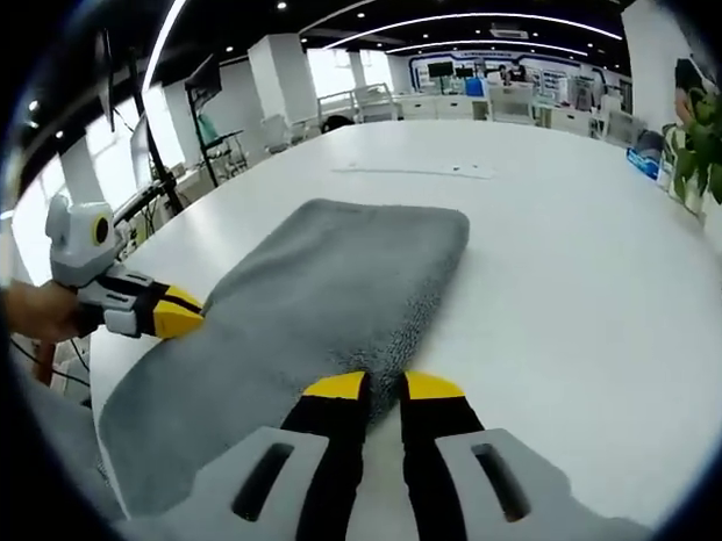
Query: how much further back is the point at [358, 76] compared to the point at [394, 358]
Result: 463.8 cm
Query: For this image, determine the depth of the point at [494, 79].
Result: 205.8 cm
Query: From where the camera is, is the point at [259, 196] the more distant one compared to the point at [242, 323]?
Result: yes
Query: Work out how far the point at [391, 259] is from the camera's viewpoint.
Result: 17.1 cm
Query: Along the viewing direction, how far away is the point at [293, 92]?
Result: 351.3 cm
Query: What is the distance between the point at [391, 259] and the point at [494, 79], measured point to point?
Result: 345.2 cm
